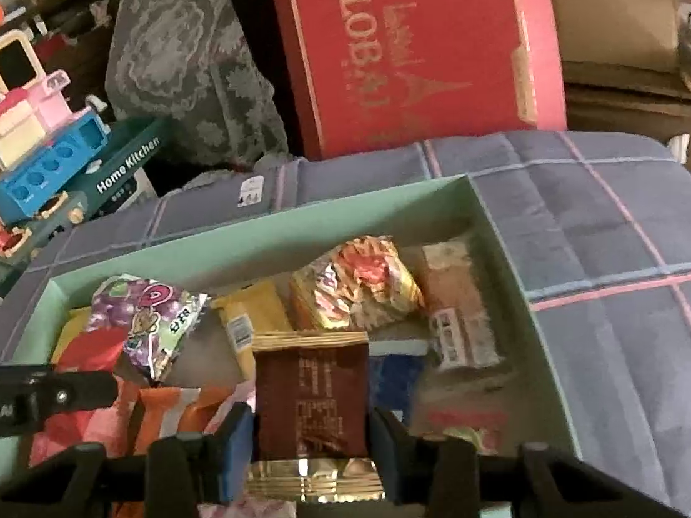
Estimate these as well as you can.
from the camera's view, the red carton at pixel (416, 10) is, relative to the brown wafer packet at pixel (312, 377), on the right.
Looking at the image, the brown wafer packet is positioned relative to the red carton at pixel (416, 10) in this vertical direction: down.
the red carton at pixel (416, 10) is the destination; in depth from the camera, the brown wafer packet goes farther
